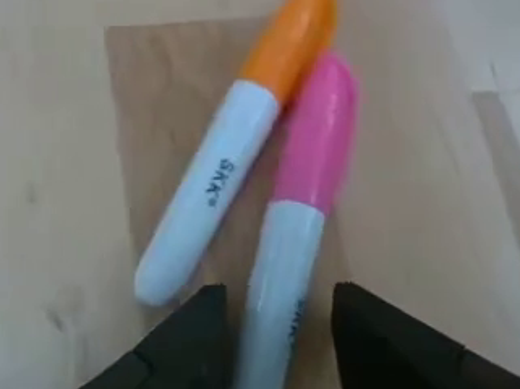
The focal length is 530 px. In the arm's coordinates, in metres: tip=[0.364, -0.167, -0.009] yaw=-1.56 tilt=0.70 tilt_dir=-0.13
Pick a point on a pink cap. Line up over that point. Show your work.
Pink cap: at (321, 125)
Going straight down, the gripper lands at: (285, 310)
Error right in the picture ≈ 0.007 m
Error up in the picture ≈ 0.037 m
Picture right, in the arm's axes = (cos(yaw), sin(yaw)) = (cos(-1.56), sin(-1.56)) = (0.011, -1.000)
Picture up, in the arm's axes = (-sin(yaw), cos(yaw)) = (1.000, 0.011)
Move = error right × picture right + error up × picture up = 0.007 × (0.011, -1.000) + 0.037 × (1.000, 0.011) = (0.037, -0.007) m
Target = tip + move = (0.364, -0.167) + (0.037, -0.007) = (0.401, -0.174) m
Distance to move = √(0.037² + (-0.007)²) = 0.038 m
Lined up before the move (within 0.02 m)? 0.038 ≥ 0.02, so no
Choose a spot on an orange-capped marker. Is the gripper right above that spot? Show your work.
Orange-capped marker: at (295, 38)
Going straight down, the gripper lands at: (285, 310)
Error right in the picture ≈ 0.003 m
Error up in the picture ≈ 0.060 m
Picture right, in the arm's axes = (cos(yaw), sin(yaw)) = (cos(-1.56), sin(-1.56)) = (0.011, -1.000)
Picture up, in the arm's axes = (-sin(yaw), cos(yaw)) = (1.000, 0.011)
Move = error right × picture right + error up × picture up = 0.003 × (0.011, -1.000) + 0.060 × (1.000, 0.011) = (0.060, -0.002) m
Target = tip + move = (0.364, -0.167) + (0.060, -0.002) = (0.424, -0.169) m
Distance to move = √(0.060² + (-0.002)²) = 0.060 m
Lined up (within 0.02 m)? 0.060 ≥ 0.02, so no
